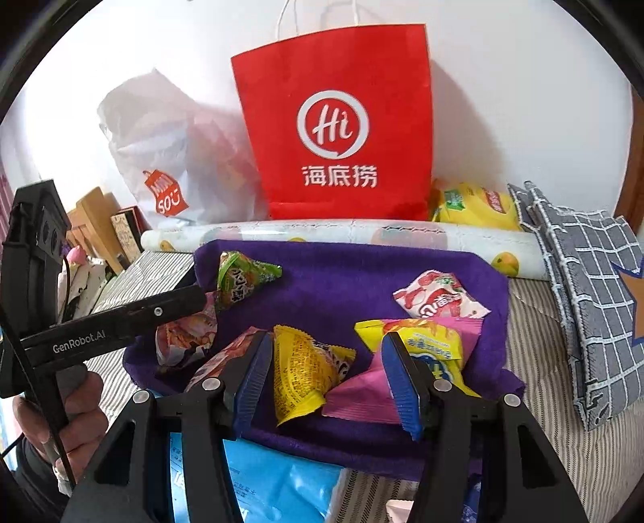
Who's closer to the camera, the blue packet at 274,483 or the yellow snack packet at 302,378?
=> blue packet
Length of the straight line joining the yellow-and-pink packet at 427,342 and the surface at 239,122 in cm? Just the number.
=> 42.9
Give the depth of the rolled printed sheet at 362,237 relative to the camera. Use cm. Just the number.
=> 26.8
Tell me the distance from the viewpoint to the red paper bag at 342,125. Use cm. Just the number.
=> 24.0
